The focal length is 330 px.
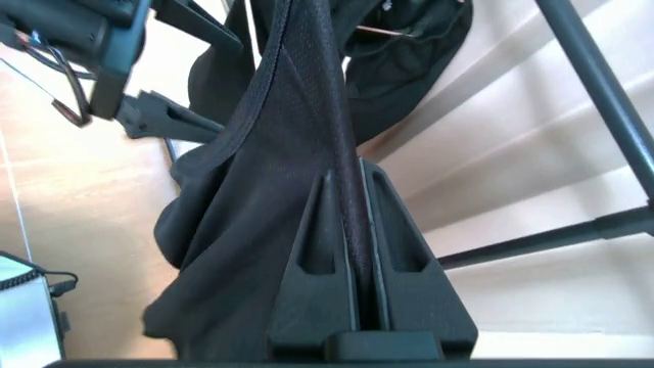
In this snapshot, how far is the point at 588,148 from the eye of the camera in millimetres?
493

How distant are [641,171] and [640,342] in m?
0.45

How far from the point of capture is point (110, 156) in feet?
3.47

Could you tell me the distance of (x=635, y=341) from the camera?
534 millimetres

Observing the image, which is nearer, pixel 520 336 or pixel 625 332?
pixel 625 332

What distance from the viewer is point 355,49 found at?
0.50 meters

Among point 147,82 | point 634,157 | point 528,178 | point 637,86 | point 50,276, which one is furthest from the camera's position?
point 147,82

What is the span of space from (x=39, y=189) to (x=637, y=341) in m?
1.41

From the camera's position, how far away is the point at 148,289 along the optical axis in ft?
3.25

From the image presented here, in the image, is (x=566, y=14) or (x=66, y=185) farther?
(x=66, y=185)

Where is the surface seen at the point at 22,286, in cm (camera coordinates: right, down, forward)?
(-62.4, 21.6, 68.4)

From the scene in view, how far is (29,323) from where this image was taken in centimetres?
67.2

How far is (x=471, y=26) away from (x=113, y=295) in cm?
111.0

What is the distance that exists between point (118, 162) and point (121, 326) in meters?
0.50

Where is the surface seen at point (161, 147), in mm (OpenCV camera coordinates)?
(-564, -127, 1161)

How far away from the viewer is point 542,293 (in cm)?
63.0

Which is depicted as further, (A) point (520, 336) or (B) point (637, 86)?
(A) point (520, 336)

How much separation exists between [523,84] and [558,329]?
47.3 centimetres

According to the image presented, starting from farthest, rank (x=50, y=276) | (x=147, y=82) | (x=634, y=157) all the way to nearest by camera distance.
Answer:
1. (x=147, y=82)
2. (x=50, y=276)
3. (x=634, y=157)

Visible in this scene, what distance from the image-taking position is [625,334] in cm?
54.2

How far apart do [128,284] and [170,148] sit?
46.9 cm

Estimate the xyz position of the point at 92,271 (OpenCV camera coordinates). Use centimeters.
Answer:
(-65.5, 25.1, 93.4)

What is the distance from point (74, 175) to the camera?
38.89 inches
